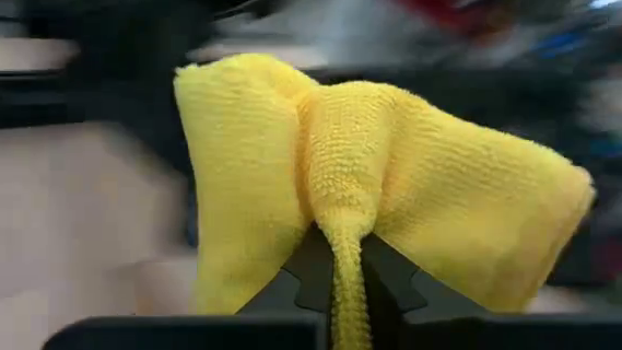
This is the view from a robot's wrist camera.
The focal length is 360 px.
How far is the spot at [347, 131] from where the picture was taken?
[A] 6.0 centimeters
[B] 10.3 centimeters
B

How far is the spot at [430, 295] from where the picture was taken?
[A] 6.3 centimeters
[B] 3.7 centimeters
A

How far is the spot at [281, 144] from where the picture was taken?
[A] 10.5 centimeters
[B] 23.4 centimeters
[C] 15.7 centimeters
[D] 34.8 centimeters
A

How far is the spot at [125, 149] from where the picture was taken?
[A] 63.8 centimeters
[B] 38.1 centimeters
B

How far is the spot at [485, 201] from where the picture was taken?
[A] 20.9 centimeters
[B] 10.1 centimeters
B

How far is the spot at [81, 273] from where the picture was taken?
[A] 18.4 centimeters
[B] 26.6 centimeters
B

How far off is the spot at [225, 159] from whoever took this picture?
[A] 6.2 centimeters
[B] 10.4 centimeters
B

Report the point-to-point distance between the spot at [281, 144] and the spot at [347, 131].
2.0 centimeters

